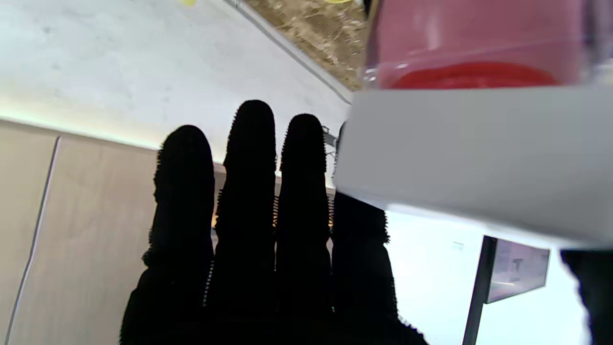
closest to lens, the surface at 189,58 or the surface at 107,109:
surface at 107,109
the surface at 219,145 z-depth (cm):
49.5
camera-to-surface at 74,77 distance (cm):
32.6
